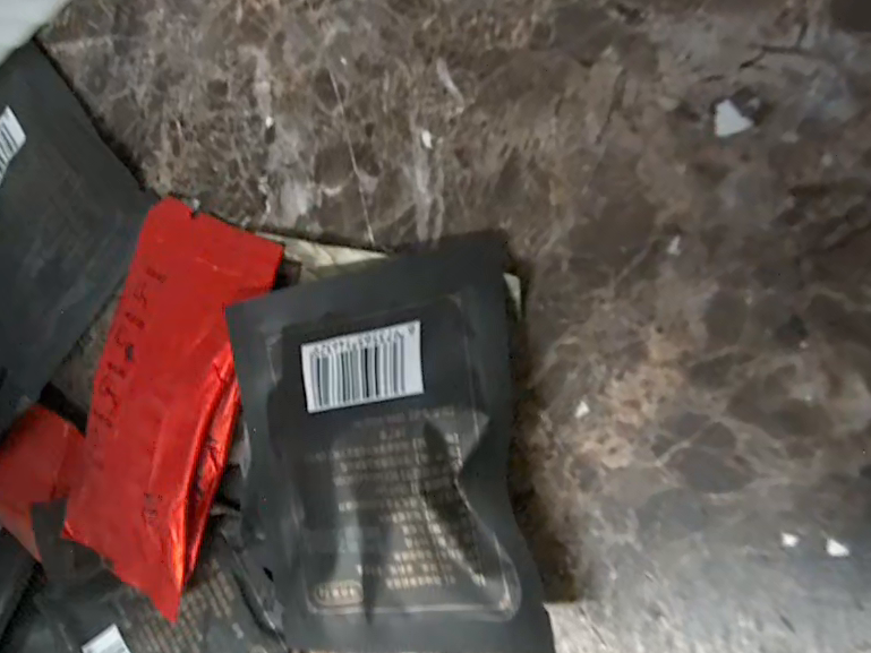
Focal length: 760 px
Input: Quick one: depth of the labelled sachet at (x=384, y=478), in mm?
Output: 186 mm.
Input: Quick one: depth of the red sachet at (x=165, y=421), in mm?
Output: 216 mm.
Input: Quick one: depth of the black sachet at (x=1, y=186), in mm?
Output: 255 mm.
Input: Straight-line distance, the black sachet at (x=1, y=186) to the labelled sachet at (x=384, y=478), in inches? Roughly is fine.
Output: 7 in.
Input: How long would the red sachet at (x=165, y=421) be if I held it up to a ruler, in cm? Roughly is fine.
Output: 11 cm.
